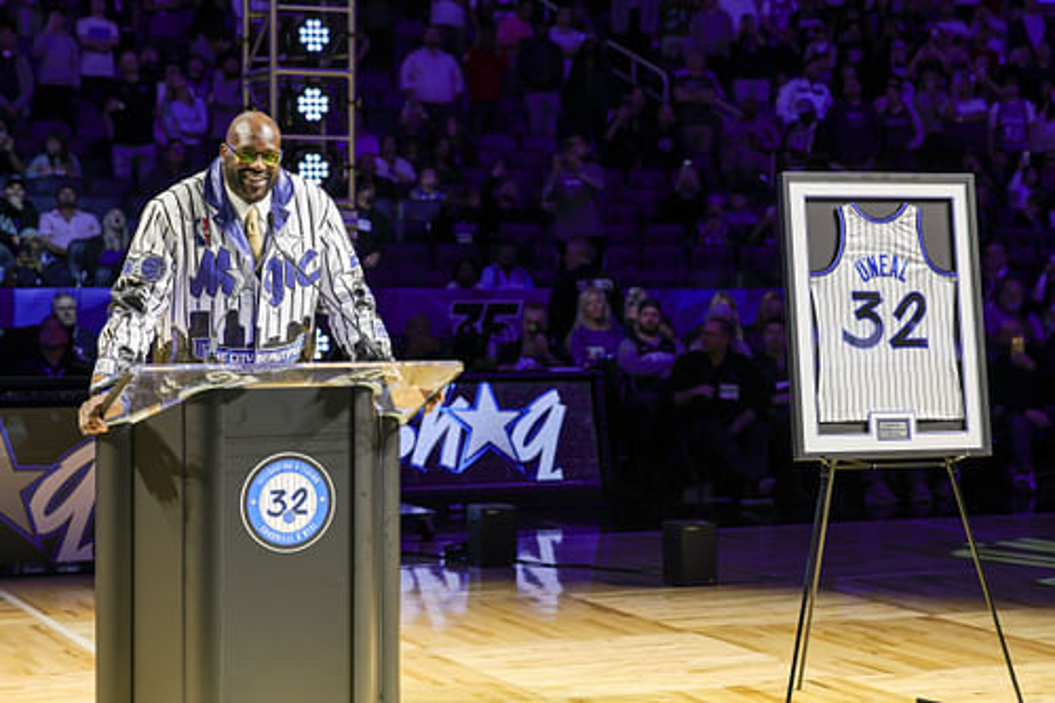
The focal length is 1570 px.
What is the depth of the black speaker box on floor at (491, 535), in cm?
818.0
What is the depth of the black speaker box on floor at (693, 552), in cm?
757.8
